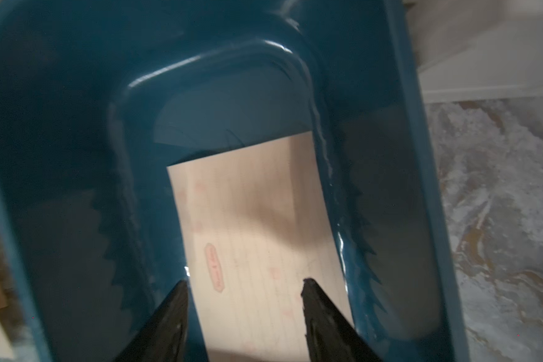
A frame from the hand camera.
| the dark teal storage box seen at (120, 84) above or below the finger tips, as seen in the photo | above |
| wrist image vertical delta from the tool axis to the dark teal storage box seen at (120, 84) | up 3.0in |
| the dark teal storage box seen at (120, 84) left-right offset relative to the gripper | left 3.2in |
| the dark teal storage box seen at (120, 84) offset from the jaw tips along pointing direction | 3.0in |
